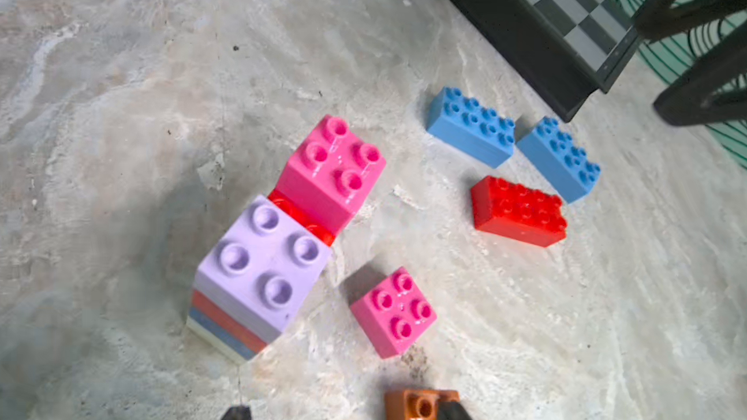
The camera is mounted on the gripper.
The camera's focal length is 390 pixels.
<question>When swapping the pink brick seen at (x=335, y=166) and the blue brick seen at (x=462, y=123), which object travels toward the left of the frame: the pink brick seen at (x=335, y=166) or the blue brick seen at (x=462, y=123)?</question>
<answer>the blue brick</answer>
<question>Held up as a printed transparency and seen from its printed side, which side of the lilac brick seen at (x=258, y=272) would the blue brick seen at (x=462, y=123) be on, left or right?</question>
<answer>right</answer>
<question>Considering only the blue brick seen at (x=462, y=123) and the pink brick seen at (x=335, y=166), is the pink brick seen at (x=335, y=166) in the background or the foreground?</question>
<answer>the foreground</answer>
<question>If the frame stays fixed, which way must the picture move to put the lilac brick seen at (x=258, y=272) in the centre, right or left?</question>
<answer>right</answer>
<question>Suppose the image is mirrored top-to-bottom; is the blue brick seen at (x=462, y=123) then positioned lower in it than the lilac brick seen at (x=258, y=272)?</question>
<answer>yes</answer>
